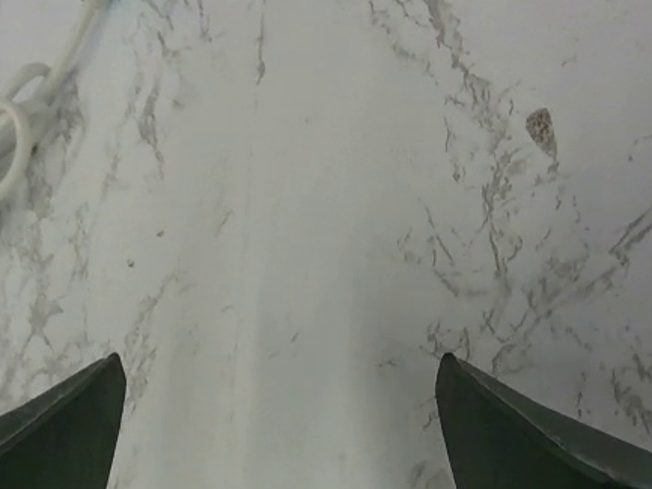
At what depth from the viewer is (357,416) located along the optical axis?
185 mm

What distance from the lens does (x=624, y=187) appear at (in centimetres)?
15.7

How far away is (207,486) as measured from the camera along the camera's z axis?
8.41 inches

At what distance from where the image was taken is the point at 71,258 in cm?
30.2

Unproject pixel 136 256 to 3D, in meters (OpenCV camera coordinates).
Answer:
(-0.088, 0.006, 0.269)

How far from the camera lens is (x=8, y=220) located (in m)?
0.354

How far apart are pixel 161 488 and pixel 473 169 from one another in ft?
0.557

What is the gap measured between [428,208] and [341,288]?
1.54 inches

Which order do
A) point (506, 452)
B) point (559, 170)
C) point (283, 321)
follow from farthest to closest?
point (283, 321) → point (559, 170) → point (506, 452)

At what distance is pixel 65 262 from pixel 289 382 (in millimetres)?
166

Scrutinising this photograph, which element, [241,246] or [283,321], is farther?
[241,246]

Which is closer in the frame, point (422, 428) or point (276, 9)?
point (422, 428)

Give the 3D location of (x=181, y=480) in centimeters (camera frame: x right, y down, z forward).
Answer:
(-5.7, 9.3, 22.2)

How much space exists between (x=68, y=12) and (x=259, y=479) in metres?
0.309

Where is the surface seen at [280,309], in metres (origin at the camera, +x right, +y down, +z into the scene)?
(-0.017, 0.024, 0.213)

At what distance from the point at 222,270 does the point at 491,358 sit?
0.114 metres

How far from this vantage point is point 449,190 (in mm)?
185

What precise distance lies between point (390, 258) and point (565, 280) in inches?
2.11

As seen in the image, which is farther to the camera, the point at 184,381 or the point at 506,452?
the point at 184,381

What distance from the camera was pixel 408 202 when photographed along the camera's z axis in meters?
0.193

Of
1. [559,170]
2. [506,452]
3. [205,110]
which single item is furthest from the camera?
[205,110]

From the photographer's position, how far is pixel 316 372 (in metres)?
0.198

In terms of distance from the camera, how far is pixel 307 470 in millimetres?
190
